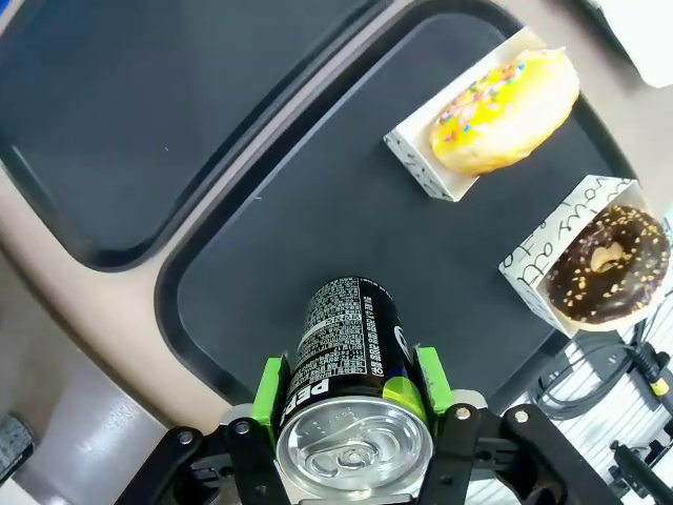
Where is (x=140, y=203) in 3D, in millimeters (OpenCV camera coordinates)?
(-137, -38, 240)

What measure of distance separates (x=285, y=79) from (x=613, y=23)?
0.250 meters

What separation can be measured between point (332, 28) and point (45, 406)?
413 millimetres

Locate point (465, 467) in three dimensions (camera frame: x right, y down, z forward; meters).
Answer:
(0.031, 0.051, 0.080)

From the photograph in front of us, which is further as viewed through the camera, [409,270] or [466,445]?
[409,270]

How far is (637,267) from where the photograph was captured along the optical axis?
17.1 cm

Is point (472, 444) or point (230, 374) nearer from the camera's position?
point (472, 444)

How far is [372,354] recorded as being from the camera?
0.428 ft

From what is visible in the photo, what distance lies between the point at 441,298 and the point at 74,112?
305mm

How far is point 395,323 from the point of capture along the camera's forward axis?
164 millimetres

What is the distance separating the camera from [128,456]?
28.6cm

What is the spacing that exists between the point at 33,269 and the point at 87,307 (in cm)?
6.5

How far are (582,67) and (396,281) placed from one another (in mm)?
223

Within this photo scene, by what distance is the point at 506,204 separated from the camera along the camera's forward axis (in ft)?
0.807

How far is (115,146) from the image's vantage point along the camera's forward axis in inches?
9.10

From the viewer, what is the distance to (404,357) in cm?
13.9

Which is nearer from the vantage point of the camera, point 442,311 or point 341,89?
point 341,89

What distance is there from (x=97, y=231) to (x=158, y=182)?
0.209 ft

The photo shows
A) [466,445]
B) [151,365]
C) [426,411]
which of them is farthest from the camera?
[151,365]

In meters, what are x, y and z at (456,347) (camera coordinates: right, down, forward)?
(0.089, 0.067, 0.268)

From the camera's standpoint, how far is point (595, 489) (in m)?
0.062

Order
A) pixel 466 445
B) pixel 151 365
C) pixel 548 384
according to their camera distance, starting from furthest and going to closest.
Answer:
pixel 548 384 → pixel 151 365 → pixel 466 445

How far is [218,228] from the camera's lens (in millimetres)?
245
